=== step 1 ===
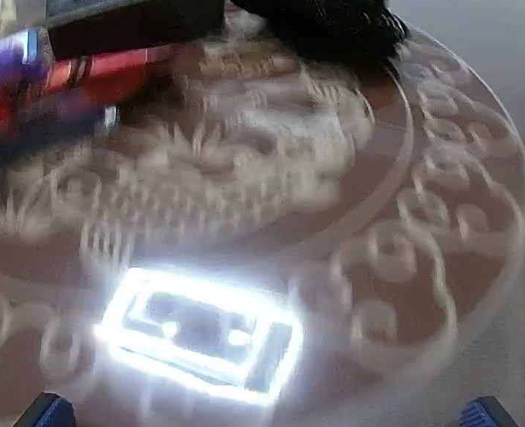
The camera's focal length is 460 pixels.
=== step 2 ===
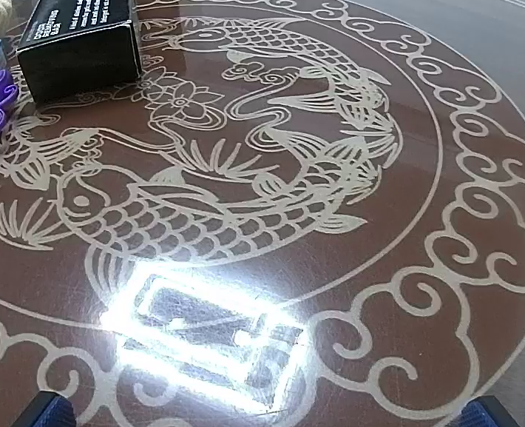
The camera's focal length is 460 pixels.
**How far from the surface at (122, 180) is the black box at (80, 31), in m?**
0.091

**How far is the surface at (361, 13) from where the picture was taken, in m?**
0.309

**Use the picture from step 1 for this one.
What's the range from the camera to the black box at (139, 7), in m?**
0.194

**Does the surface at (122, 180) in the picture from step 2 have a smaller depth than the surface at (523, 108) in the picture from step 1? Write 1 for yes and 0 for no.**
1

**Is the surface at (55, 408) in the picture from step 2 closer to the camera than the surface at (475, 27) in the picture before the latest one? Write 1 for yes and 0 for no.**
1

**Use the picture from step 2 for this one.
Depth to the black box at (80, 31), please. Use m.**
0.209

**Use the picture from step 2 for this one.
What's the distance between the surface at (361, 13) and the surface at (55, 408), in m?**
0.312

